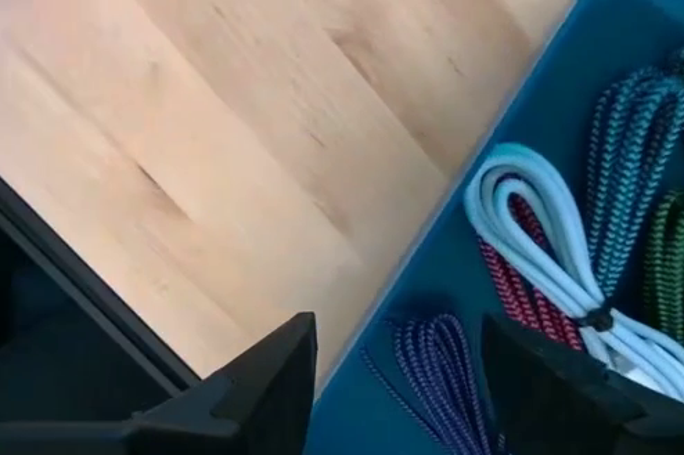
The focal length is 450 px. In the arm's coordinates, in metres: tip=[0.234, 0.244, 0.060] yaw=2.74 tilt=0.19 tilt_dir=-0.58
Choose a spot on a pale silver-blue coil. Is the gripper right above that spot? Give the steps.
Pale silver-blue coil: pixel (553, 256)
Going straight down, the gripper lands at: (424, 242)
Gap right in the image: about 0.043 m
Gap up in the image: about 0.004 m
Image right, in the arm's axes = (cos(yaw), sin(yaw)) = (cos(2.74), sin(2.74)) = (-0.920, 0.391)
Image up, in the arm's axes = (-sin(yaw), cos(yaw)) = (-0.391, -0.920)
Move = gap right * image right + gap up * image up = 0.043 * (-0.920, 0.391) + 0.004 * (-0.391, -0.920) = (-0.041, 0.013) m
New position = tip + move = (0.234, 0.244) + (-0.041, 0.013) = (0.193, 0.257) m
Length of the move = sqrt((-0.041)^2 + 0.013^2) = 0.043 m
Lined up (within 0.02 m)? 0.043 >= 0.02, so no
